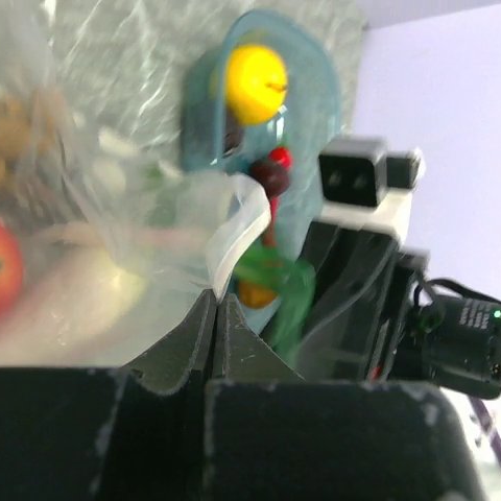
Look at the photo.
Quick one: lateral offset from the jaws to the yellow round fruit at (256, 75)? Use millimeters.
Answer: Right 20 mm
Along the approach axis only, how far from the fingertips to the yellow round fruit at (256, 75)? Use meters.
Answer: 0.313 m
